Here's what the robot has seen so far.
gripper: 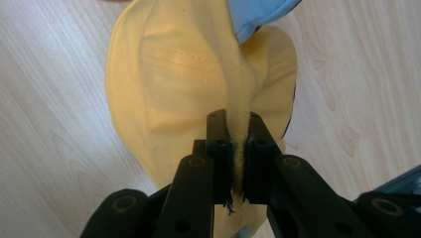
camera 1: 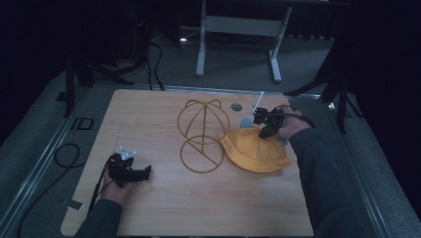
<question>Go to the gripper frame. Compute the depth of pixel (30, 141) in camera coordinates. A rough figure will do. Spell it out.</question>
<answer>Twenty-one centimetres.</answer>
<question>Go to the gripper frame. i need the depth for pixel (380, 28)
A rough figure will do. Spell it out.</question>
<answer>Twenty-four centimetres.</answer>
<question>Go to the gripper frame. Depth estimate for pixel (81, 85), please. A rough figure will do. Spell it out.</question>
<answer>Twenty-one centimetres.</answer>
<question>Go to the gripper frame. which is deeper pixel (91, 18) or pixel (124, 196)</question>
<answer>Pixel (91, 18).</answer>
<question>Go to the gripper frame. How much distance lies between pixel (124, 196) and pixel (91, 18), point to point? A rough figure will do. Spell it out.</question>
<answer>Twenty centimetres.</answer>
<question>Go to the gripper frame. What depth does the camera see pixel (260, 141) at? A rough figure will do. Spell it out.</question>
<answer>Eight centimetres.</answer>
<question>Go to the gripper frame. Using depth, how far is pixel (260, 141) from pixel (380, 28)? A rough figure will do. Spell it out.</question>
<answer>Twenty-six centimetres.</answer>
